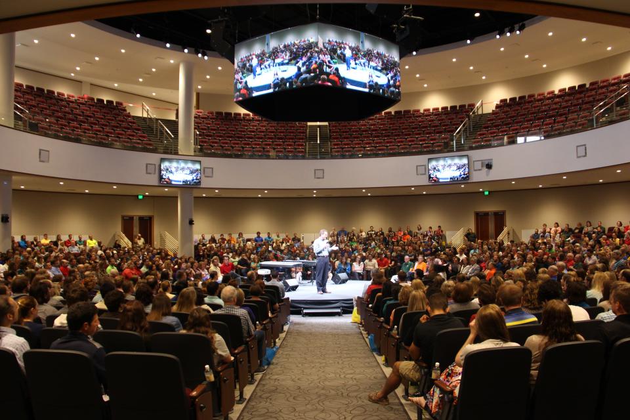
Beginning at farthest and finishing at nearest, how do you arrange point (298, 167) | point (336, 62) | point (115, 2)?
point (298, 167)
point (336, 62)
point (115, 2)

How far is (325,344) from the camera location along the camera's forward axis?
25.0 ft

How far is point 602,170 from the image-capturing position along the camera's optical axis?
15.0 metres

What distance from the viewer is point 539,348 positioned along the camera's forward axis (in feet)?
10.0

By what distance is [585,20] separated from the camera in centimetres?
341

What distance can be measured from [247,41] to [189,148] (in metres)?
6.92

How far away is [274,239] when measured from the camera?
2170 centimetres

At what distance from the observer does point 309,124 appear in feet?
78.8

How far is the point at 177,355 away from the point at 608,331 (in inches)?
124

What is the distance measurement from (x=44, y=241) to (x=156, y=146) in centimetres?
558

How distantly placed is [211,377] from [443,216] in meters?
20.8

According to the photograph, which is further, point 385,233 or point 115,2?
point 385,233

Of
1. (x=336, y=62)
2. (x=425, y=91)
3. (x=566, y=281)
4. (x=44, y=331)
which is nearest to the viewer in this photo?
(x=44, y=331)

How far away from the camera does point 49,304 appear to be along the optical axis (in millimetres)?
5590

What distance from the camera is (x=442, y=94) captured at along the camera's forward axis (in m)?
24.7

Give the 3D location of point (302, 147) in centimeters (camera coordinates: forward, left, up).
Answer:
(2088, 57, 274)

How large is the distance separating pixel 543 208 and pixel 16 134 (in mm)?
20100

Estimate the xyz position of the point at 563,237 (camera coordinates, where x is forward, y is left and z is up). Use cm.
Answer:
(1661, -873, -96)

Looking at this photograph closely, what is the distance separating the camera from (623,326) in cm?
335

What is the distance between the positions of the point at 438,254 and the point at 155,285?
9.77m

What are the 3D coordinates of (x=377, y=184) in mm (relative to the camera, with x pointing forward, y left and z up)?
(19984, -2623, 1096)

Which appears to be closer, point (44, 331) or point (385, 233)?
point (44, 331)

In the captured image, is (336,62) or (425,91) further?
(425,91)
